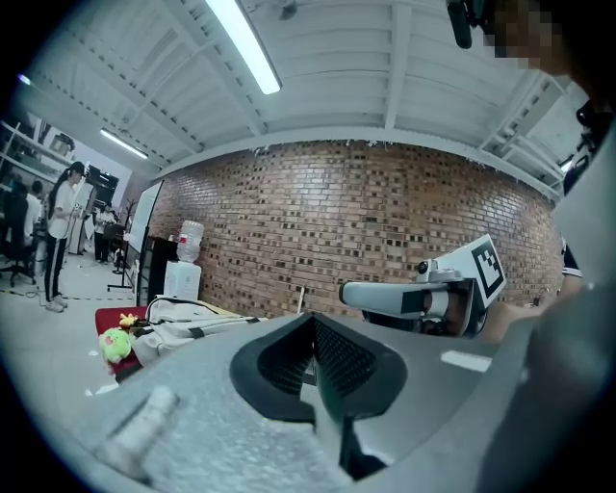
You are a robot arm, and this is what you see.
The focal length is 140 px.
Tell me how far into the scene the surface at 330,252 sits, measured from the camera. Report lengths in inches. 47.5 in.
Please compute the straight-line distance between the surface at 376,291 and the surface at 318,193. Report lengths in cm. 131.9 cm.
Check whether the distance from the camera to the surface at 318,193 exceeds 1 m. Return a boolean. True
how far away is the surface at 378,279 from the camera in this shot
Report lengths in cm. 107.5 cm.
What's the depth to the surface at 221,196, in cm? 164.0 cm.
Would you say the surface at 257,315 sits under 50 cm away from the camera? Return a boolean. False
